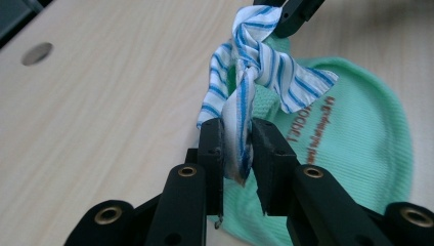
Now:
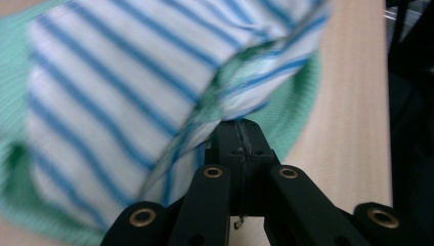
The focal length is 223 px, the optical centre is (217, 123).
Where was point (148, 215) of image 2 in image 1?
on the gripper
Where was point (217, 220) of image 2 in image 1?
on the gripper
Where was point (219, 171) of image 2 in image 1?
on the gripper
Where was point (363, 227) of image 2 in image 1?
on the gripper
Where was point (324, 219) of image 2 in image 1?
on the gripper
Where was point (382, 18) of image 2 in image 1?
out of view
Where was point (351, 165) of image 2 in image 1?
out of view
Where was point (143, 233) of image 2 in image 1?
on the gripper
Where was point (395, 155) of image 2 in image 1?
out of view
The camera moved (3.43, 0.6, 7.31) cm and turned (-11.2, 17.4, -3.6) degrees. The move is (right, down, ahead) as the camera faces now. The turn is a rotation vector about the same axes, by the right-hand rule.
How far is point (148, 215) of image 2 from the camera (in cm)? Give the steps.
In image 1: it moves with the camera, so can't triangulate
Estimated depth ≈ 5.8 cm
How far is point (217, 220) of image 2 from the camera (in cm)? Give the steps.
In image 1: it moves with the camera, so can't triangulate
Estimated depth ≈ 5.2 cm
